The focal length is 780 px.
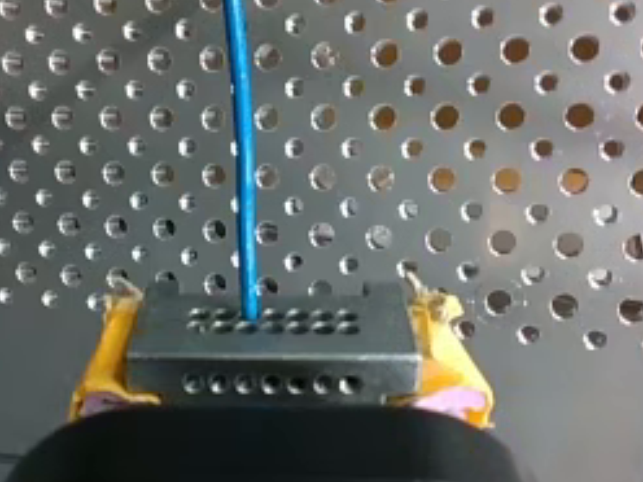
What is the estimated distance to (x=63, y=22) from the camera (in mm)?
306

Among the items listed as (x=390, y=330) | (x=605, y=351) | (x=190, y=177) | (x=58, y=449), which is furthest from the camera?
(x=190, y=177)

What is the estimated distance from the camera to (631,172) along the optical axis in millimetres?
263

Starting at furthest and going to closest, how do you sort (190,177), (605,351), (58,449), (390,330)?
(190,177)
(605,351)
(390,330)
(58,449)

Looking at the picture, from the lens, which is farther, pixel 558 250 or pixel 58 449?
pixel 558 250

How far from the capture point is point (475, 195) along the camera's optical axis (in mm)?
277

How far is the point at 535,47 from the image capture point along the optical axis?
0.870 ft

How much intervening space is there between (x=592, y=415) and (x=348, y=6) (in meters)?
0.166

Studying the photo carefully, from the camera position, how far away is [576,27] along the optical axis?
26.1 cm

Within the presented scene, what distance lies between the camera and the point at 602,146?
0.868 feet

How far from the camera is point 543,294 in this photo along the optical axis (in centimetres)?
27.5

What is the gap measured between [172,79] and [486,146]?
0.392 feet

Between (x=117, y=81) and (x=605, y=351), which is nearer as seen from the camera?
(x=605, y=351)

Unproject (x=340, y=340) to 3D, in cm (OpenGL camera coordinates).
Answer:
(0.3, -1.4, -11.3)

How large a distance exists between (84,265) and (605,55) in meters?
0.210

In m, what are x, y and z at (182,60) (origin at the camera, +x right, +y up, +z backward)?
(-0.053, 0.068, -0.297)

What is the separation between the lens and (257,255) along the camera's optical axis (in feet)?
0.984

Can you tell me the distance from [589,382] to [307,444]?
0.709 ft

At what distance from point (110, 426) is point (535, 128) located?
216 mm

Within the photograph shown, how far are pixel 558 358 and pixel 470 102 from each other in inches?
3.70

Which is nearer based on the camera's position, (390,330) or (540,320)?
(390,330)

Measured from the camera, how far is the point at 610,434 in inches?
10.81

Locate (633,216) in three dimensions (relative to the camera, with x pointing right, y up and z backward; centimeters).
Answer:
(10.2, 0.8, -26.5)
